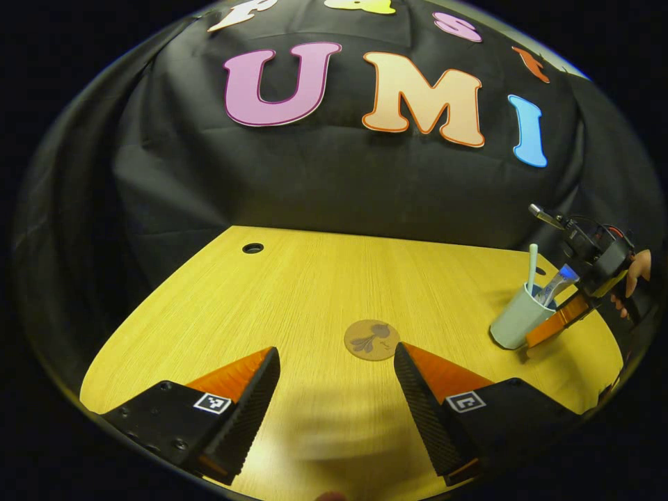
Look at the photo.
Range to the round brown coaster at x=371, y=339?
In this image, the depth of the round brown coaster at x=371, y=339 is roughly 29.5cm.
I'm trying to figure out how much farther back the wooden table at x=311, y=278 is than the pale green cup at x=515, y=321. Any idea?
The depth of the wooden table at x=311, y=278 minus the depth of the pale green cup at x=515, y=321 comes out to 19.5cm.
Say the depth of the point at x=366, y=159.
The point at x=366, y=159 is at a depth of 50.4cm.
